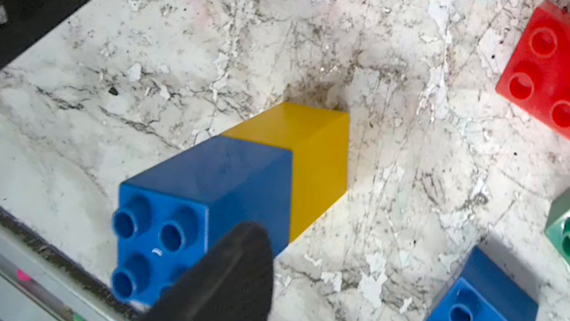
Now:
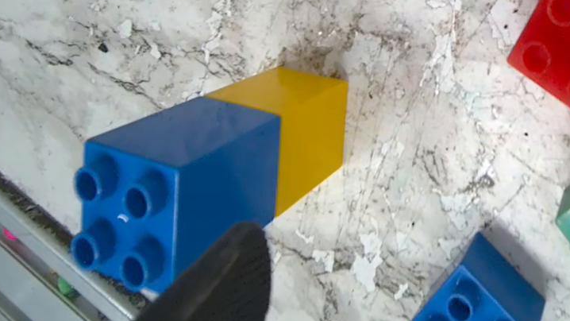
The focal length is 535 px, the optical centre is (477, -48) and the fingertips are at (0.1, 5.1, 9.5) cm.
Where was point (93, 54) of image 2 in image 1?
[103, 97]
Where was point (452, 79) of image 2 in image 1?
[446, 106]
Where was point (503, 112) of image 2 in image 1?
[494, 134]
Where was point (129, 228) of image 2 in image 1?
[163, 260]
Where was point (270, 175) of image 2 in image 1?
[284, 205]
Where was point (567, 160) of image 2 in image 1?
[553, 176]
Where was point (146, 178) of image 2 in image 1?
[178, 214]
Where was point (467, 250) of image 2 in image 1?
[466, 263]
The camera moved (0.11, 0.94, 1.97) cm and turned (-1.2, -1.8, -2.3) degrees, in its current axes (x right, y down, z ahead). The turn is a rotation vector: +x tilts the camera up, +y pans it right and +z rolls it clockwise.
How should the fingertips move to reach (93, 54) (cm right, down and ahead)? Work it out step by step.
Same point in image 1: (103, 97)
Lens distortion: small
Without the rotation = (103, 97) rotated by (1.2, 1.8, 2.3) degrees = (124, 68)
Disparity in x = 124 − 93 = 31 px
Pixels from centre = 124 − 477 = -353 px
Depth = (focal length × move right − pixels from centre × move ahead) / disparity = (535 × 0.11 − (-353) × 1.97) / 31 = (58.85 − (-695.41)) / 31 = 754.26 / 31 = 24.3 cm
Right of the camera ≈ -17.5 cm
Down from the camera ≈ 4.3 cm
Offset = (right, down, depth) − fingertips = (-17.5, 4.3, 24.3) − (0.1, 5.1, 9.5) = (-17.6, -0.8, 14.8) cm
Between the fingers? no
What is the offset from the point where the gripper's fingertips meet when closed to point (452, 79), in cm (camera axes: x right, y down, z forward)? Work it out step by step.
Same point in image 1: (446, 106)
Lens distortion: small, but non-square pixels can throw off triangulation
Depth by eye ≈ 19.0 cm
Right of the camera ≈ -0.9 cm
Down from the camera ≈ 4.2 cm
Offset = (right, down, depth) − fingertips = (-0.9, 4.2, 19.0) − (0.1, 5.1, 9.5) = (-1.0, -0.9, 9.5) cm
Between the fingers? no
